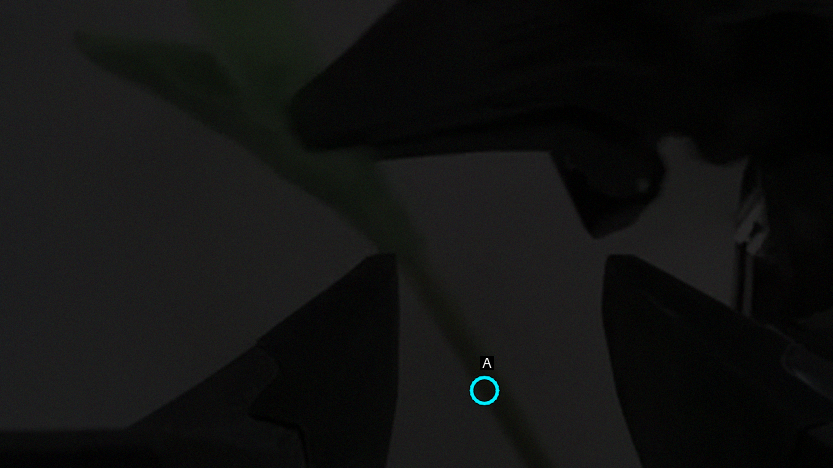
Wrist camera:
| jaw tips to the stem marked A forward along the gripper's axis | 14.5 centimeters. |
